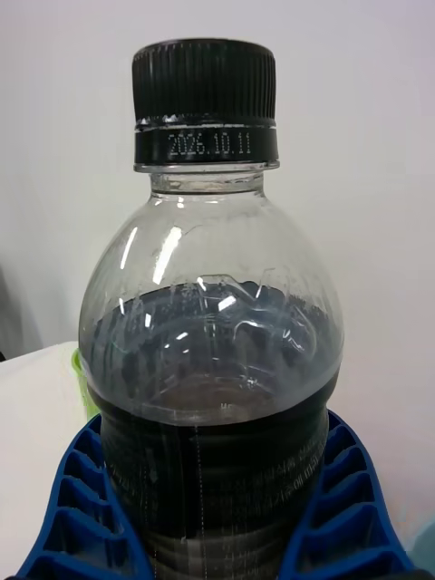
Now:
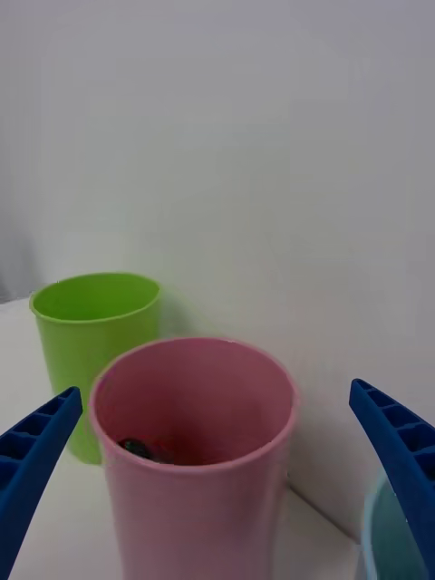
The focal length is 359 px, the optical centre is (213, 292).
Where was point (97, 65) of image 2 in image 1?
[124, 136]
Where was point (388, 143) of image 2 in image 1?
[395, 212]
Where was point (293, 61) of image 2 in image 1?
[303, 139]
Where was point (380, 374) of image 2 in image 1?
[405, 423]
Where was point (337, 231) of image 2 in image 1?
[354, 288]
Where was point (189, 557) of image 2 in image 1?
out of view
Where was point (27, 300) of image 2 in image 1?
[59, 343]
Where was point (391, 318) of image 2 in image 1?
[412, 370]
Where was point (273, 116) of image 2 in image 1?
[288, 185]
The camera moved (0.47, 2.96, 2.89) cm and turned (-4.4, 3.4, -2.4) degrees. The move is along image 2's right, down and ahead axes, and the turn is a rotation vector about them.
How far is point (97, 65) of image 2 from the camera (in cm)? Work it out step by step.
In image 1: (124, 136)
Lens distortion: too large to triangulate
Depth ~ 51.8 cm
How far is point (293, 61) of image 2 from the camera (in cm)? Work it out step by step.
In image 1: (303, 139)
Lens distortion: too large to triangulate
Depth ~ 30.1 cm
